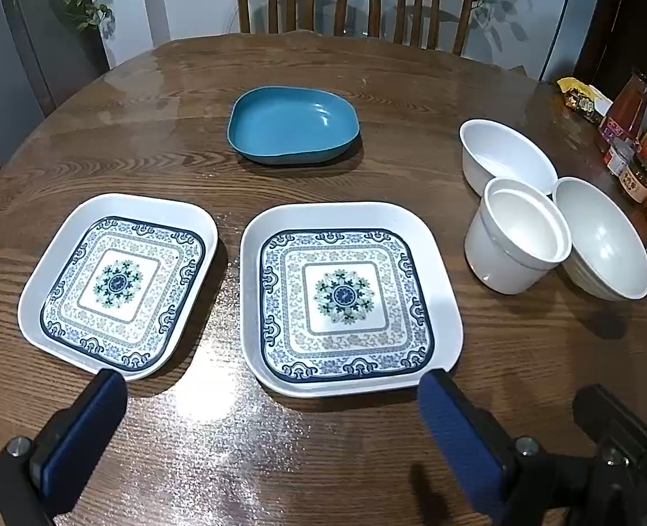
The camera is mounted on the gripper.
the point at 480,87 distance to camera (millimeters): 480
the point at 131,233 / the point at 283,323 distance (millimeters): 146
nearer the camera, the point at 51,149 or the point at 131,233: point at 131,233
straight-line distance the point at 184,347 to the point at 302,380 (millimeters): 77
the point at 184,347 camera distance (millimeters): 202
the point at 302,380 camera range (millimeters): 200
est. distance the point at 480,87 to the point at 440,523 (millimeters): 579
the point at 440,523 observed depth (millimeters): 154
